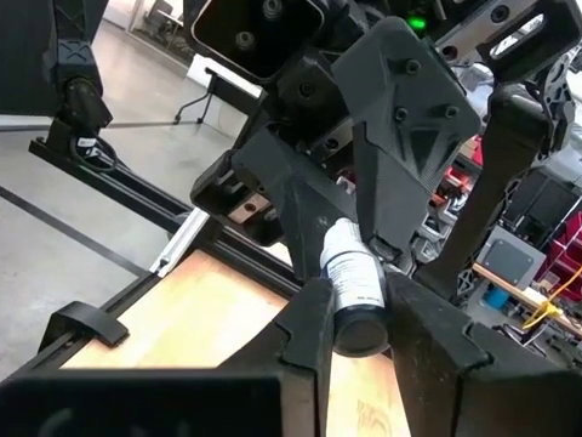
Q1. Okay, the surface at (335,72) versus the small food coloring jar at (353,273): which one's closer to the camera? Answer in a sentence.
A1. The small food coloring jar at (353,273) is closest.

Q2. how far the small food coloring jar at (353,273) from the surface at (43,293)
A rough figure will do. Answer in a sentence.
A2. My estimate is 71 inches.

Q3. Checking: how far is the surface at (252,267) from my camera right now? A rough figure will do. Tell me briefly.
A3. 23 inches, roughly.

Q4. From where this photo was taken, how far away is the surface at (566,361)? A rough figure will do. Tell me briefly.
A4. Estimated at 143 inches.

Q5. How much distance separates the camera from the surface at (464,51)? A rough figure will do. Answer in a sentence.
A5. Its depth is about 6 inches.

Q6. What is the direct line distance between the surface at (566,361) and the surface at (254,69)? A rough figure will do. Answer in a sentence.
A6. It comes to 183 inches.

